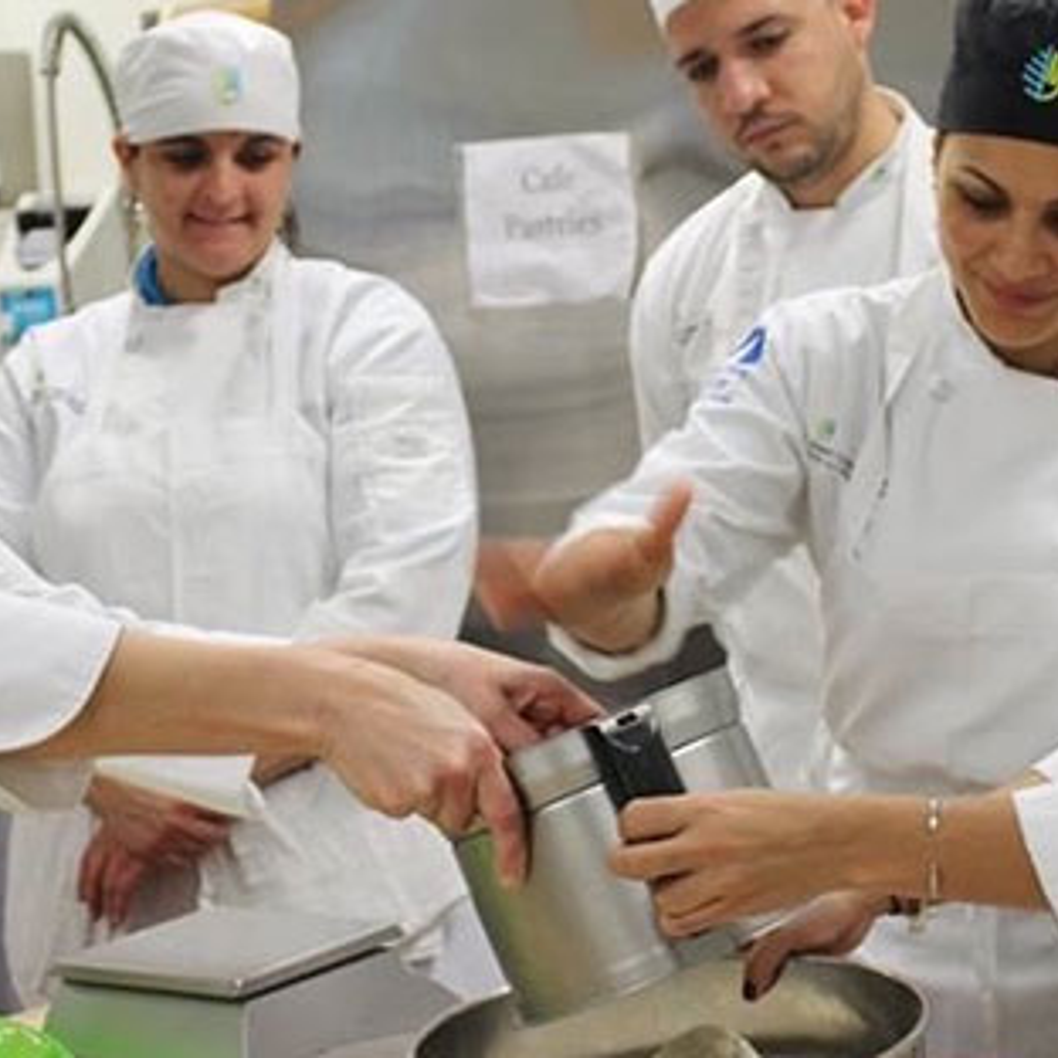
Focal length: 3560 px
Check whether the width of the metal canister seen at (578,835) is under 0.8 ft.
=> Yes.
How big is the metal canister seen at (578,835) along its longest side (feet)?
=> Roughly 0.7 ft.
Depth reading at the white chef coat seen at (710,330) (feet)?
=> Roughly 10.4 ft from the viewpoint.
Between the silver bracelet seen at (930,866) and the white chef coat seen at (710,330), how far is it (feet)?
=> About 4.0 ft, straight-line.
